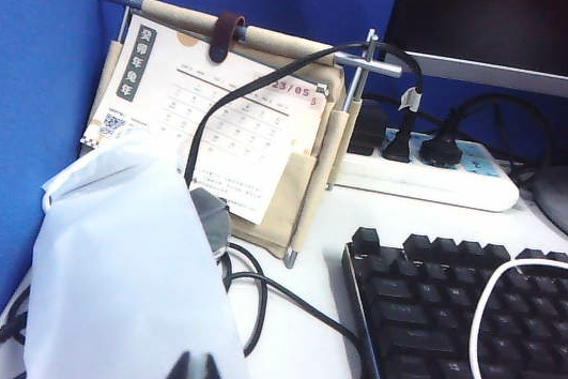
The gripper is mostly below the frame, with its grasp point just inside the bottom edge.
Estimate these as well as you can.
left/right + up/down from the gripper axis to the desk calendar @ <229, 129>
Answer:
The gripper should go 5 millimeters to the left and 74 millimeters down.
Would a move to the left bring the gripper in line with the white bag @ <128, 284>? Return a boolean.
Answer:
True
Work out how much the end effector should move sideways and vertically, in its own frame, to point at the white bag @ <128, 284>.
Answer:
Aligning the claw with the white bag @ <128, 284> in the tool frame takes 49 millimeters to the left and 89 millimeters down.
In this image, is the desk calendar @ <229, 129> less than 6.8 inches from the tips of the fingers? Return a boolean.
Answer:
False
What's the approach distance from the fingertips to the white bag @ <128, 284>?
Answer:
Roughly 118 millimeters ahead of the tips.
